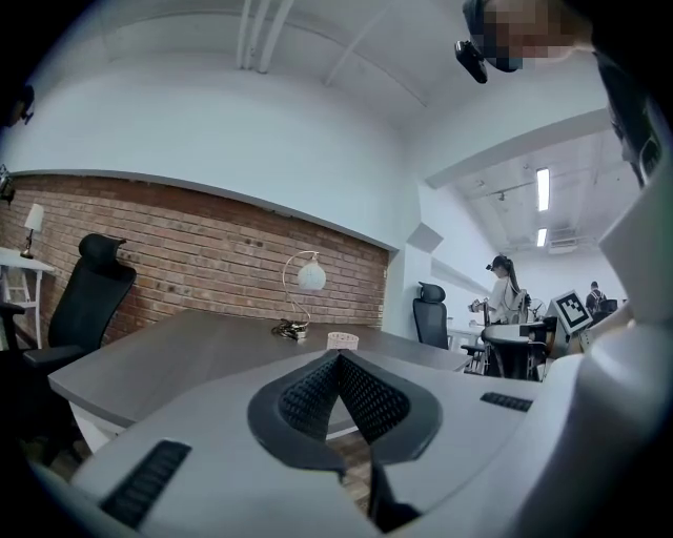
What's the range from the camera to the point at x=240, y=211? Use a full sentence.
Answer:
The camera sees the point at x=240, y=211 at a depth of 875 millimetres.
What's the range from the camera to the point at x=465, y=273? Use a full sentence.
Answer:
The camera sees the point at x=465, y=273 at a depth of 2013 millimetres.
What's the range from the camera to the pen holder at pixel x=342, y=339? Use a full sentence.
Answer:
The camera sees the pen holder at pixel x=342, y=339 at a depth of 411 millimetres.
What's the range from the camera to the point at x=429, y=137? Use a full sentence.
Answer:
The camera sees the point at x=429, y=137 at a depth of 1289 millimetres.
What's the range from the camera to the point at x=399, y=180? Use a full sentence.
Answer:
The camera sees the point at x=399, y=180 at a depth of 1470 millimetres.
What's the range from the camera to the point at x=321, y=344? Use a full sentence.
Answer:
The camera sees the point at x=321, y=344 at a depth of 654 millimetres.
